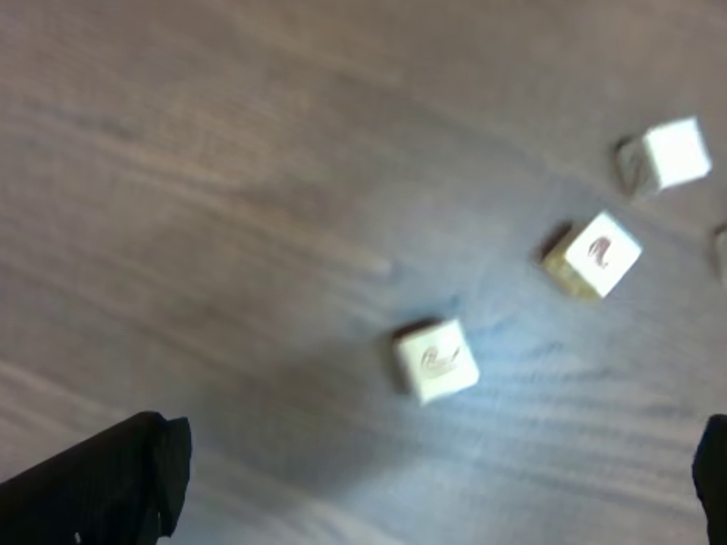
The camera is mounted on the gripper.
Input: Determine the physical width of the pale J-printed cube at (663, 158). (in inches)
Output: The pale J-printed cube at (663, 158): about 1.3 in.
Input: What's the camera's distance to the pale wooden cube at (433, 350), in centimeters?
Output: 23.5 cm from the camera.
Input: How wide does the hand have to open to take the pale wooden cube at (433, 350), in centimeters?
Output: Maybe 3.2 cm.
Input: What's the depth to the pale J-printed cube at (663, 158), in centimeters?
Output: Around 26.7 cm.
